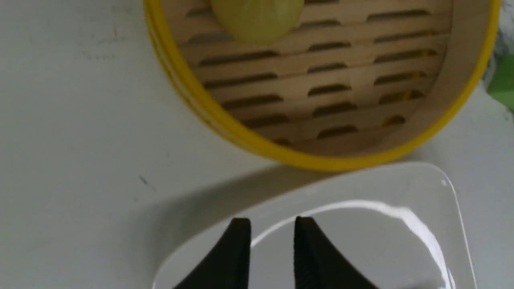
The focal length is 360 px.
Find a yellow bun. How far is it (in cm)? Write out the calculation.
Location: (258, 21)
Opposite edges: (219, 21), (296, 21)
Span in pixels = 296 - 219 = 77 px
Real span: about 4.8 cm
Depth = focal length * real span / span in pixels = 360 * 4.8 / 77 = 22.4 cm
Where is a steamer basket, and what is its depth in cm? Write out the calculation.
Location: (329, 99)
Opposite edges: (174, 85), (475, 85)
Span in pixels = 475 - 174 = 301 px
Real span: about 18.6 cm
Depth = focal length * real span / span in pixels = 360 * 18.6 / 301 = 22.2 cm
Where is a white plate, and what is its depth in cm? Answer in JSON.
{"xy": [382, 209], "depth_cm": 27.9}
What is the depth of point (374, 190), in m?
0.272
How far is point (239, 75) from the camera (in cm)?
22.3
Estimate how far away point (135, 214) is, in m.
0.246
